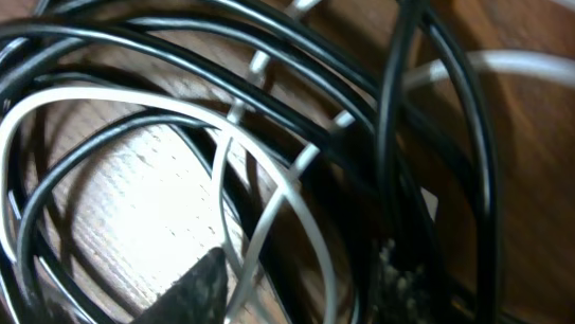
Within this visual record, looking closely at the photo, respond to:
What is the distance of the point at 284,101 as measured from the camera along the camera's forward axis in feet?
0.307

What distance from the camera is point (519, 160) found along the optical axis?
8.5 cm

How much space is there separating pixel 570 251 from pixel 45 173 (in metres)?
0.155

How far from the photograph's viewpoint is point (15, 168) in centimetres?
11.3

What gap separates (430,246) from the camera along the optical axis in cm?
8.2

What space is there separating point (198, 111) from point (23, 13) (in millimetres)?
64

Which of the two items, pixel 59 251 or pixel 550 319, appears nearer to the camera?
pixel 550 319

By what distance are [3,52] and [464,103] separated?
122 mm

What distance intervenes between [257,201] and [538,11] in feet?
0.273

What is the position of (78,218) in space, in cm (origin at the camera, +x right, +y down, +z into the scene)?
(-7.1, 1.9, 11.7)

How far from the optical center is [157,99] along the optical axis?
0.092m

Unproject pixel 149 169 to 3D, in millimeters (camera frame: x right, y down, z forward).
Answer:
(-43, 2, 107)

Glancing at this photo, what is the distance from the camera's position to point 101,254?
0.392ft

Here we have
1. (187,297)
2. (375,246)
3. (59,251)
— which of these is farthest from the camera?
(59,251)

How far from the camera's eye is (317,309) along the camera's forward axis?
108 mm

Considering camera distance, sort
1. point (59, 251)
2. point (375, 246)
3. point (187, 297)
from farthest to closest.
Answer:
point (59, 251), point (375, 246), point (187, 297)

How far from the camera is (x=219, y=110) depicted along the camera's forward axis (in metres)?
0.097

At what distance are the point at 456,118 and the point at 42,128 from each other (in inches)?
4.77

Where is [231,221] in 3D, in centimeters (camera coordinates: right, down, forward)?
(-1.7, 1.8, 10.3)

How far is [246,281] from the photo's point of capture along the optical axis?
0.103 m

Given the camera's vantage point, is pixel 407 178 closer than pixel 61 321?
Yes

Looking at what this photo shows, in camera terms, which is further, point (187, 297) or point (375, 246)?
point (375, 246)

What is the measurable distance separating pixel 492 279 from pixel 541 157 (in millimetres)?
32
